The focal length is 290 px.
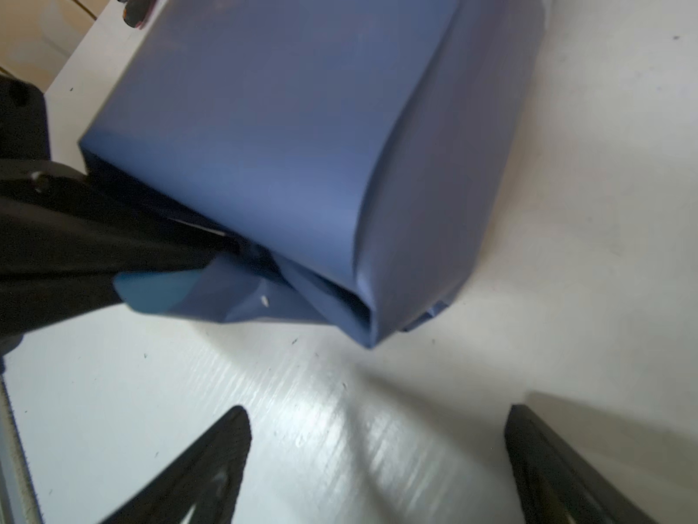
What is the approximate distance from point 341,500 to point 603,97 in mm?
179

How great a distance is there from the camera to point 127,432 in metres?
0.177

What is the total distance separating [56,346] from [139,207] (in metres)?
0.194

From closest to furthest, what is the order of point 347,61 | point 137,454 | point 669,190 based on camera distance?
point 347,61, point 669,190, point 137,454

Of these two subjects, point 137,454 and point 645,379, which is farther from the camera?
point 137,454

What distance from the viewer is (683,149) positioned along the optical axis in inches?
3.48

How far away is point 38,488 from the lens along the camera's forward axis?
0.650 ft

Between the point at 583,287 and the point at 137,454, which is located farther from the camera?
the point at 137,454

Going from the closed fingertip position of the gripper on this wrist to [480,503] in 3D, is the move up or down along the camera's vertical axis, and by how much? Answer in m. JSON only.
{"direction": "down", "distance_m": 0.024}

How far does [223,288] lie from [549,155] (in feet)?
0.415

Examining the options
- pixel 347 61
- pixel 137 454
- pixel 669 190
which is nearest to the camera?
pixel 347 61

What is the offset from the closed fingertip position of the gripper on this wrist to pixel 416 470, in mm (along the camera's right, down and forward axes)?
(15, 21, 8)

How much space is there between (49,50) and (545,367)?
29.10 inches

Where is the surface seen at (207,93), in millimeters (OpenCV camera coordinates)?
(-39, -45, 86)

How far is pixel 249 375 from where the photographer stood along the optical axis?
0.490 ft

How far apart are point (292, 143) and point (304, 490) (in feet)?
0.402

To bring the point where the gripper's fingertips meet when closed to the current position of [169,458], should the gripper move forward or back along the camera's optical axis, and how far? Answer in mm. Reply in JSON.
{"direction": "forward", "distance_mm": 63}

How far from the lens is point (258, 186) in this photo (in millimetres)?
66

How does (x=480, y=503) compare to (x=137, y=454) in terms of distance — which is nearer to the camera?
(x=480, y=503)

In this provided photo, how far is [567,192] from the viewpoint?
0.337 feet

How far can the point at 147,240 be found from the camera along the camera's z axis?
102mm

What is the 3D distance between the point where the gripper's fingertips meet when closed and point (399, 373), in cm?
2.4

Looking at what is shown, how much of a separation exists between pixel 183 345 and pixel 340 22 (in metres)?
0.171

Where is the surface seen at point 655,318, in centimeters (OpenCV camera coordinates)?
(9.5, 1.6, 8.2)

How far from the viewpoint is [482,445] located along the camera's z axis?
0.095 m

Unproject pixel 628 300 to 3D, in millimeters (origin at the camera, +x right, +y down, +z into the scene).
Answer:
(91, 12, 86)

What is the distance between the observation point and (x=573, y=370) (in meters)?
0.088
